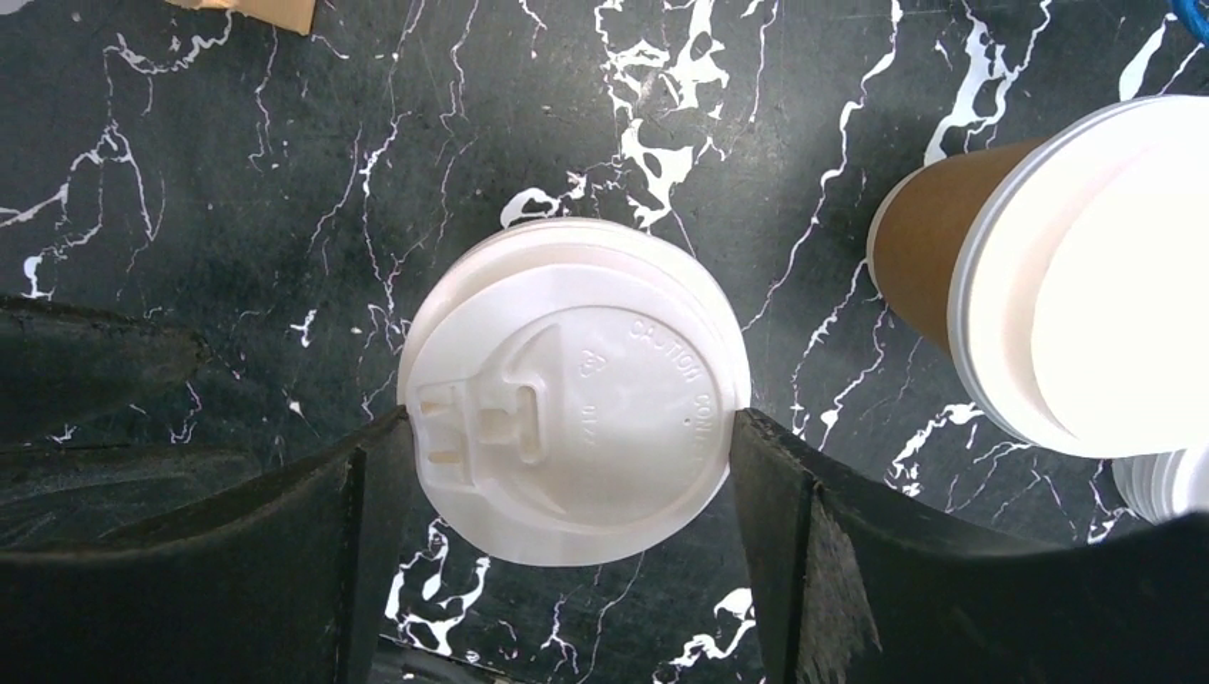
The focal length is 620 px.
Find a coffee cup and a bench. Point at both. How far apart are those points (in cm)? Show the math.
Coffee cup: pixel (599, 371), depth ≈ 13.8 cm
Bench: pixel (214, 173), depth ≈ 22.2 cm
Gap in the image plane ≈ 15.7 cm
Depth gap = 22.2 − 13.8 = 8.4 cm
Straight-line distance = √(gap in the image plane² + depth gap²) = √(15.7² + 8.4²) = 17.8 cm
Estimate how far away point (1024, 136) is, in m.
0.226
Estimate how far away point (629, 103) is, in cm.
21.9
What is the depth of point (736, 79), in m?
0.218
